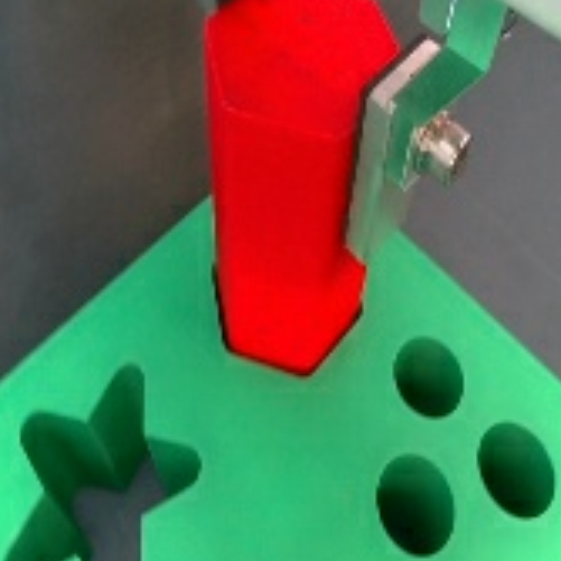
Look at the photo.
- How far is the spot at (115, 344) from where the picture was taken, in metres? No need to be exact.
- 0.17 metres.
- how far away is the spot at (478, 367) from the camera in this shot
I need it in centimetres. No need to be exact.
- 17 centimetres.
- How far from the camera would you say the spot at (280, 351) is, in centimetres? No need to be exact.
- 16 centimetres.
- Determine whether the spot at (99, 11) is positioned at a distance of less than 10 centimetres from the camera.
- Nope.
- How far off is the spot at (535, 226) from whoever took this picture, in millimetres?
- 261 millimetres.
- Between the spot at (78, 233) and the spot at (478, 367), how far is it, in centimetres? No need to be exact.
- 17 centimetres.
